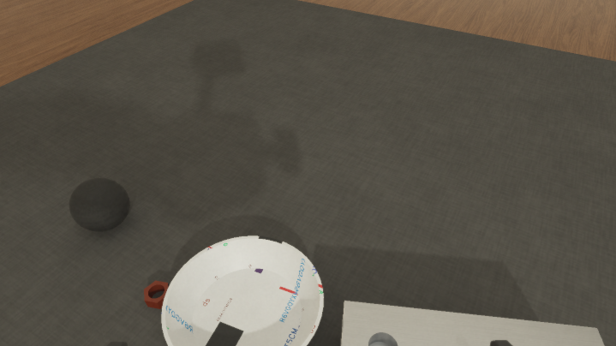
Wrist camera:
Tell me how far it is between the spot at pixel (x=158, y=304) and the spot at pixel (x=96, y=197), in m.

Around 0.10 m.

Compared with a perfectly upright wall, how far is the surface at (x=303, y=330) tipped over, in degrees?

Around 34°.

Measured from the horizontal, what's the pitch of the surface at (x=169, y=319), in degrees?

Around 62°.

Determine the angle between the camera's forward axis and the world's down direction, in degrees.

Around 49°.

